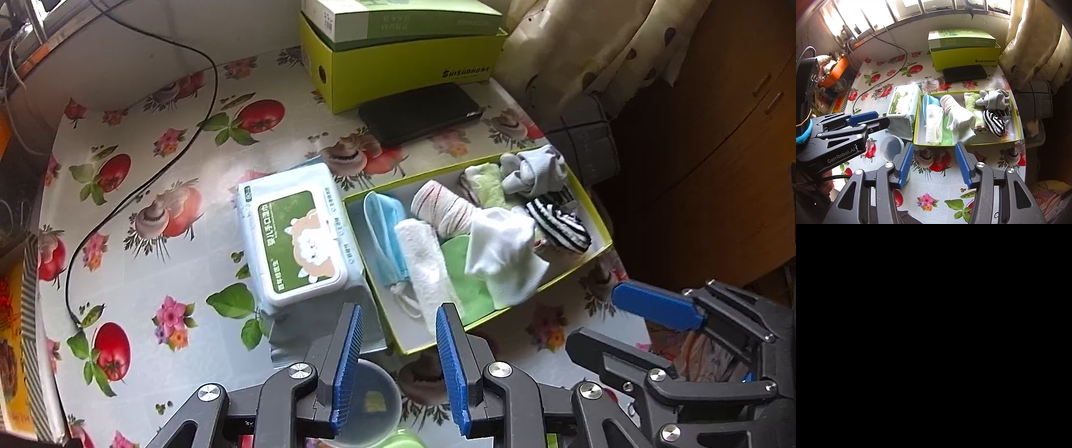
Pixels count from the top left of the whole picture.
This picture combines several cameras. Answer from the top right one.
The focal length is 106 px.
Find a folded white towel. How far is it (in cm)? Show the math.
Pixel: (934, 124)
Endpoints: (933, 144), (935, 104)
Span in the image = sqrt((935 - 933)^2 + (144 - 104)^2) = 40 px
Actual span ≈ 10.4 cm
Depth = focal length * actual span / span in the image = 106 * 10.4 / 40 = 27.6 cm
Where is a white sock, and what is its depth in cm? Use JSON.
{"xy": [961, 124], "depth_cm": 21.6}
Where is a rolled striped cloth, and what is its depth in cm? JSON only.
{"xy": [947, 101], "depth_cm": 27.8}
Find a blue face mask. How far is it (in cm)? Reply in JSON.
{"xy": [928, 101], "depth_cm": 30.0}
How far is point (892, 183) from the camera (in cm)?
6.3
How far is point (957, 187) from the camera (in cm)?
22.0
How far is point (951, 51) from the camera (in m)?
0.323
